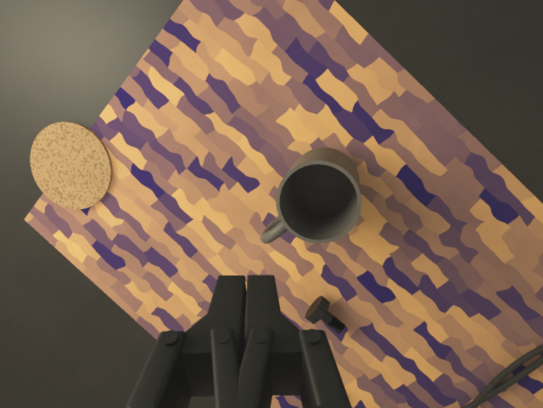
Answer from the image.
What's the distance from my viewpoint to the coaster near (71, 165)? 470 millimetres
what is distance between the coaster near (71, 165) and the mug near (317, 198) 269 millimetres
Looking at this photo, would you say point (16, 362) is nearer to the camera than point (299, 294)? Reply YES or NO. NO
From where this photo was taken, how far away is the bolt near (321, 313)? 436 millimetres
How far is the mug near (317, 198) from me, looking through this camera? 431 millimetres
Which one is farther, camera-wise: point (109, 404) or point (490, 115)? point (109, 404)
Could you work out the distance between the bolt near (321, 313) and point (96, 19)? 370 millimetres
